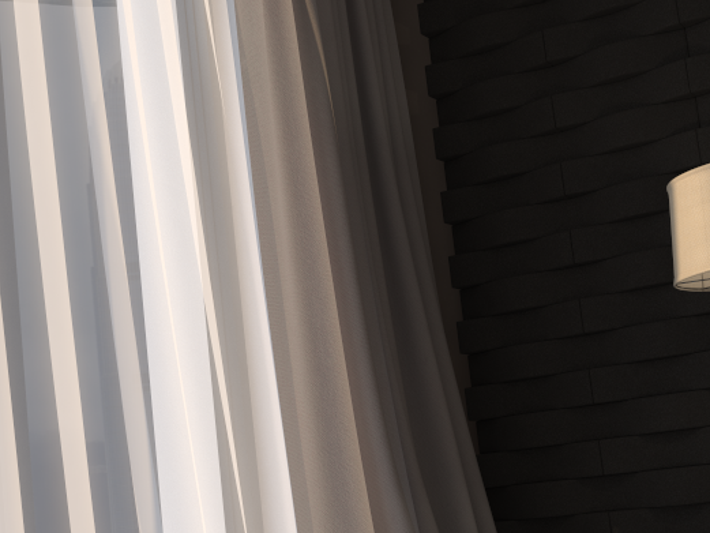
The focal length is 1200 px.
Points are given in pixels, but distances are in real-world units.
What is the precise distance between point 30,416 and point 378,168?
1.66m

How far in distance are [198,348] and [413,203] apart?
4.13 ft

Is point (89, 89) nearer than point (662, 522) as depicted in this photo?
Yes

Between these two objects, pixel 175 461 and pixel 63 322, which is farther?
pixel 175 461

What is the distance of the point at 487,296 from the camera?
11.6 ft

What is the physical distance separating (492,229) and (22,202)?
1.79m

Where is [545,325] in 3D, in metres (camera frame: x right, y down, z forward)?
(0.55, 0.17, 3.43)

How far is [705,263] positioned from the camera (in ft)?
8.18

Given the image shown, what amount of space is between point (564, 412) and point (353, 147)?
952 millimetres

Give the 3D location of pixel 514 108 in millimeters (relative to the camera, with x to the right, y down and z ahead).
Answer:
(475, -468, 3551)

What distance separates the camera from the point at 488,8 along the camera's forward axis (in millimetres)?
3638

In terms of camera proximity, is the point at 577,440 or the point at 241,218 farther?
the point at 577,440

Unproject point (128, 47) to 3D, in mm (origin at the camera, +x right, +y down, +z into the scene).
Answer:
(-442, -430, 2397)

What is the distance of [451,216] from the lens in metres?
3.60

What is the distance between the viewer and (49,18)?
2.23 metres

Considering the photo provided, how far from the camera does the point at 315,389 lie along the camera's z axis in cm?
285

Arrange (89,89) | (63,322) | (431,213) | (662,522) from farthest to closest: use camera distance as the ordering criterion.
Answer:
(431,213)
(662,522)
(89,89)
(63,322)

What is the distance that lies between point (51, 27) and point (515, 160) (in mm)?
1643

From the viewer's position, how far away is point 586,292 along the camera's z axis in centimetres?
339

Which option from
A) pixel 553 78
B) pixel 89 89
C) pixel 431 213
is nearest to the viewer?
pixel 89 89

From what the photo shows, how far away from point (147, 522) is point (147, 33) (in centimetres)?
102

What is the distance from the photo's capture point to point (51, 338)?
1981 mm

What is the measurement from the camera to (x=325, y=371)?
9.39 feet
